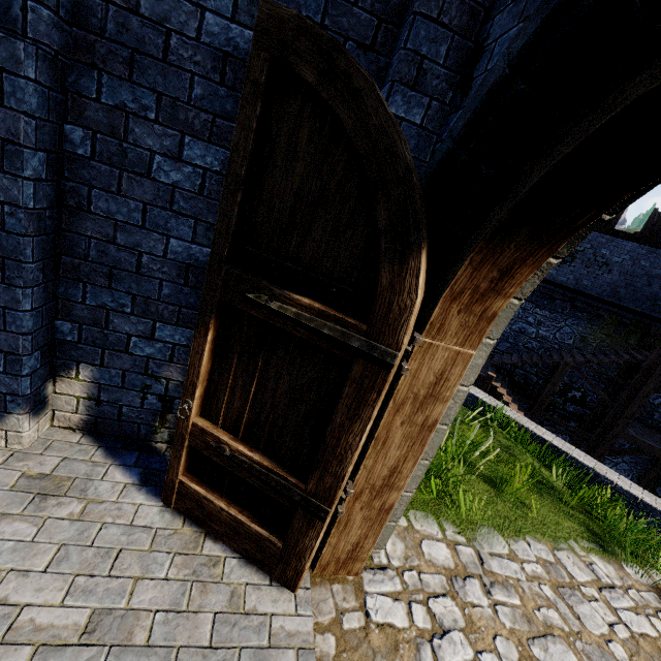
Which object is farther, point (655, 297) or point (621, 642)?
point (655, 297)

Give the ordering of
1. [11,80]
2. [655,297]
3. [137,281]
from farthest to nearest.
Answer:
[655,297]
[137,281]
[11,80]

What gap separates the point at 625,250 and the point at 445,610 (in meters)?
17.8

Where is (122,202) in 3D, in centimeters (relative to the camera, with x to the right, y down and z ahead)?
(-158, -97, 251)

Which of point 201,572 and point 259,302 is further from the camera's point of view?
point 201,572

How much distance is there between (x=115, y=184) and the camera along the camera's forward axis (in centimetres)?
245

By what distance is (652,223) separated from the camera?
1473 centimetres

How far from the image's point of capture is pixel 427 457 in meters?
2.67

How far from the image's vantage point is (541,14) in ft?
3.69

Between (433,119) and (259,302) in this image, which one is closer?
(259,302)

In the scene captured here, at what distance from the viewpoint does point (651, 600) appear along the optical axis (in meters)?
3.62

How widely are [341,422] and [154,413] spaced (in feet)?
7.14

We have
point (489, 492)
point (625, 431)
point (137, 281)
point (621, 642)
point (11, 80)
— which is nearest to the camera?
point (11, 80)

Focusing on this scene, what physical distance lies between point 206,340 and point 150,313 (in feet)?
3.13

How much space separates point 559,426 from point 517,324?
18.5ft

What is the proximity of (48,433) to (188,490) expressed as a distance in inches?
62.8

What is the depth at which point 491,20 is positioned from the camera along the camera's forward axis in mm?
2035

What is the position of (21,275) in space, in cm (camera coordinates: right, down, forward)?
(-218, -39, 233)

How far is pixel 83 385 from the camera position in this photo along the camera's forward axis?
3021mm

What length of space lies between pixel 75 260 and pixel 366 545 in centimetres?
325

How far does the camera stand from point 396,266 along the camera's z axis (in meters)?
1.70

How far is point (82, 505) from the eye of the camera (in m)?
2.60

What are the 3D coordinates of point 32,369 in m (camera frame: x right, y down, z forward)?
(-2.40, 0.31, 2.66)
